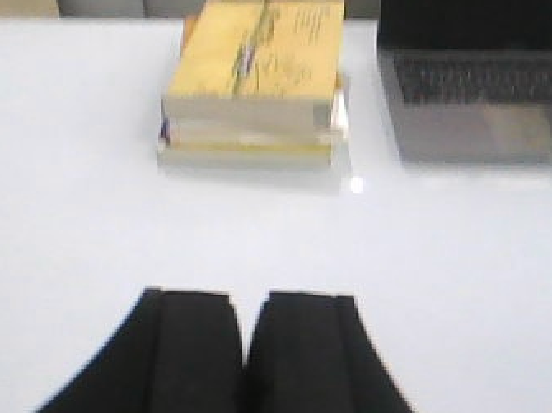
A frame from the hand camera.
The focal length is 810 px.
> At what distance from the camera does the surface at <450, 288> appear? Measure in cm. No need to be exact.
59 centimetres
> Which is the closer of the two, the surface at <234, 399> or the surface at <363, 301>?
the surface at <234, 399>
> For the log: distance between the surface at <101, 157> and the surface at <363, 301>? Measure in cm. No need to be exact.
28 centimetres
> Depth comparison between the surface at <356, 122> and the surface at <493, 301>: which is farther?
the surface at <356, 122>
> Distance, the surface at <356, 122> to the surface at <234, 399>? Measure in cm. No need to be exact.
68 centimetres
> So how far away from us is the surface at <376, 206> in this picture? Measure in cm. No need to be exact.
66 centimetres
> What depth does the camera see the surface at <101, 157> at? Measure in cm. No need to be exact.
71 centimetres
